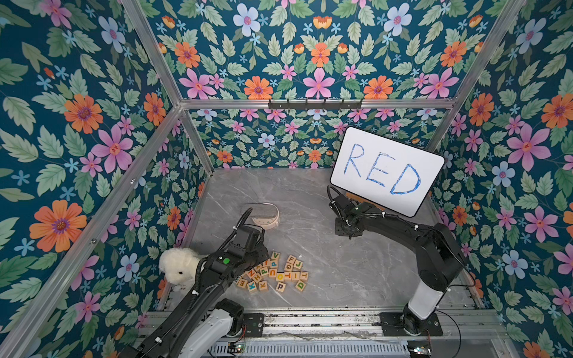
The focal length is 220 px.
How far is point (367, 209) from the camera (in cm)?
65.4
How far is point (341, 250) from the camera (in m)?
0.929
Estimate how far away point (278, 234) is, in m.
0.978
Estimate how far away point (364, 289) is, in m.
0.833
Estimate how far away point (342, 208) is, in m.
0.727
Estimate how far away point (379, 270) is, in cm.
87.8
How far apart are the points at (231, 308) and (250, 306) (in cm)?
15.8
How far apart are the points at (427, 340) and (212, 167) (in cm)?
125.2
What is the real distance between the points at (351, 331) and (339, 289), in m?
0.138
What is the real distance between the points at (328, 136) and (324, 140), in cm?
2.9
